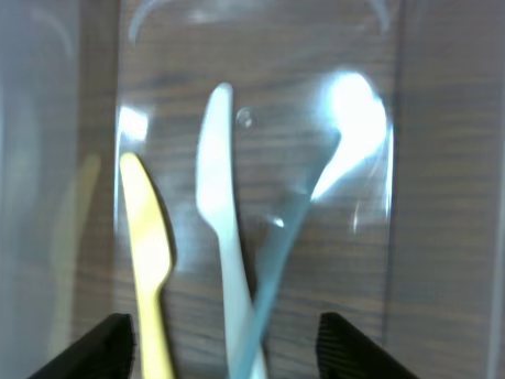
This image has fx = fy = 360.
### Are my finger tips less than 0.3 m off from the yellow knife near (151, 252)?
Yes

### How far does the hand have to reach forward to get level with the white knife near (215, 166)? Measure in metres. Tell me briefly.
Close to 0.121 m.

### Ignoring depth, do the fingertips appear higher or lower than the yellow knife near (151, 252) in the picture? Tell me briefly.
The fingertips are lower in the picture.

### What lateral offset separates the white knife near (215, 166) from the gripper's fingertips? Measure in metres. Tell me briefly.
0.004 m left, approximately.

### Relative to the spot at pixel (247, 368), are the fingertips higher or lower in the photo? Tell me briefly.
The fingertips are higher in the photo.

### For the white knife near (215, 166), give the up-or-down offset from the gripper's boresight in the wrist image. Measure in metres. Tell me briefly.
Approximately 0.002 m up.

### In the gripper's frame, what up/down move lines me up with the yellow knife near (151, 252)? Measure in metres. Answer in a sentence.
Shift 0.046 m down.

